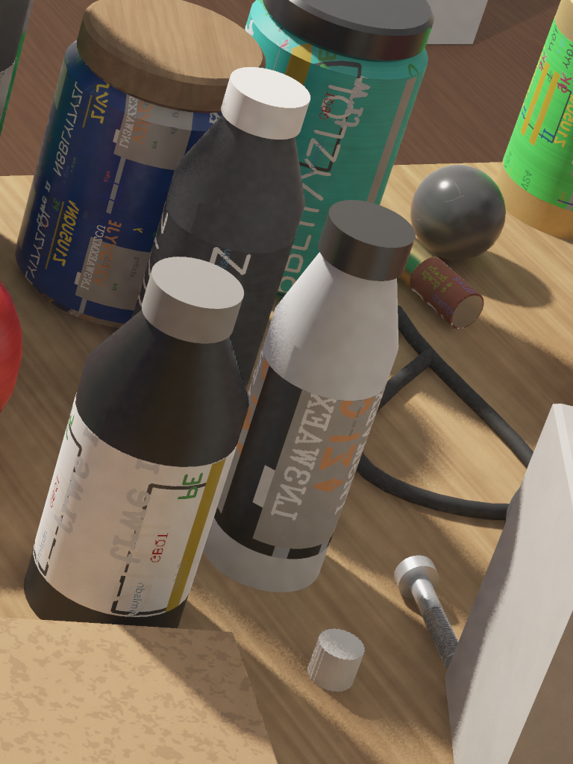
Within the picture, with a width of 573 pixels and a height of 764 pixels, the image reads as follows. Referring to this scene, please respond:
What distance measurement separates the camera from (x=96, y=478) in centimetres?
80.4

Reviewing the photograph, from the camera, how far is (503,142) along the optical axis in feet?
11.59

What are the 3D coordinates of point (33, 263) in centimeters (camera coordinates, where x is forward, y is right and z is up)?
(100.5, -10.1, 4.7)

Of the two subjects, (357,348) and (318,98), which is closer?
(357,348)

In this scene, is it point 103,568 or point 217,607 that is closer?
point 103,568

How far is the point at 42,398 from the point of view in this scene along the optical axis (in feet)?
3.12

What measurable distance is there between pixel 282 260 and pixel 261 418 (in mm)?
94

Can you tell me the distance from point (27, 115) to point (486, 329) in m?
2.17

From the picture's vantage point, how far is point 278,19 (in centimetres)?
101.3

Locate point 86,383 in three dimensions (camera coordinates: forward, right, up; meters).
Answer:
(0.801, -0.063, 0.000)

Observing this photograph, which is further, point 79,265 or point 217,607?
point 79,265

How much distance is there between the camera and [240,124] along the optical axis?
904 millimetres

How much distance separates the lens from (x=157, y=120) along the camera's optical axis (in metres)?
0.95

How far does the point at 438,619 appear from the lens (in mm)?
882

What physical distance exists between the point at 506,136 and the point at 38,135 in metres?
0.74

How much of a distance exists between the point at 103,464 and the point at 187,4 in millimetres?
271

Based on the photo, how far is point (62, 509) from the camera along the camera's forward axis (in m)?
0.82
